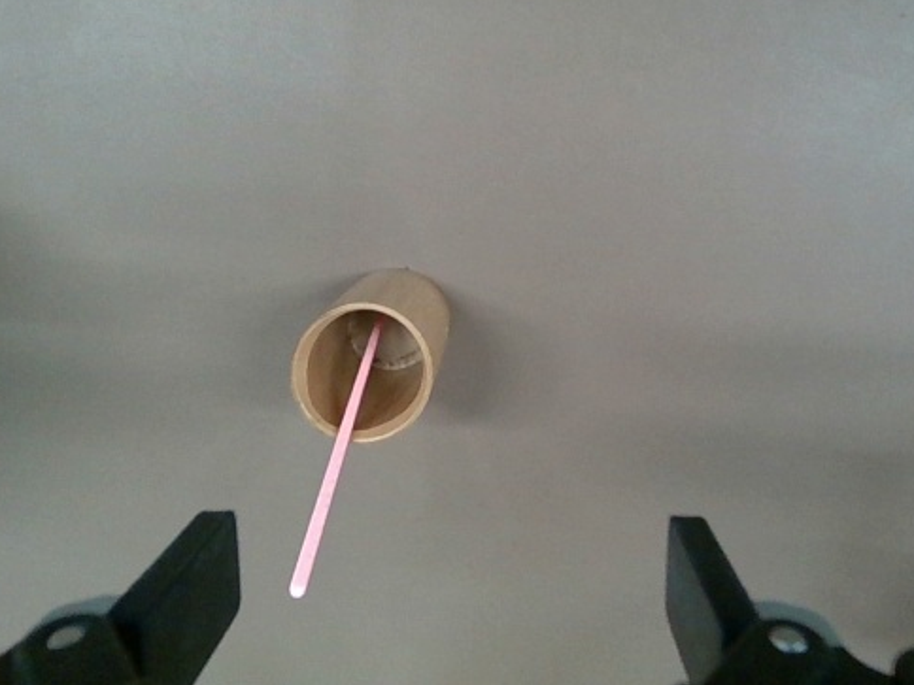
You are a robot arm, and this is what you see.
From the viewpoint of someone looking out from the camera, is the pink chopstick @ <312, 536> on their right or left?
left

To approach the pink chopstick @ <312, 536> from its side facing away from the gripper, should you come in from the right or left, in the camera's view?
left

